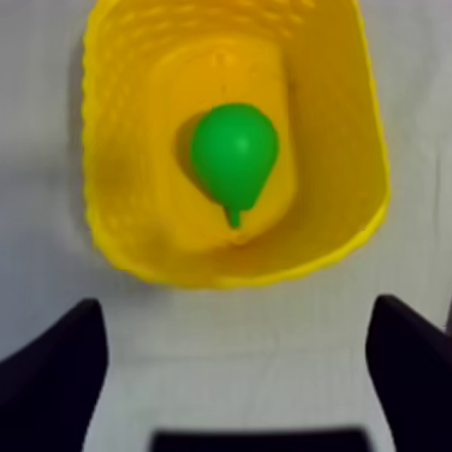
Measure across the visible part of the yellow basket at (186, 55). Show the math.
Real size ≈ 19.0 cm
Opposite edges: (84, 144), (384, 144)
Apparent size = 384 - 84 = 300 px
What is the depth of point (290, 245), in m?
0.325
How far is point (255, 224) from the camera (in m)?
0.384
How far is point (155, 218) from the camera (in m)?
0.370
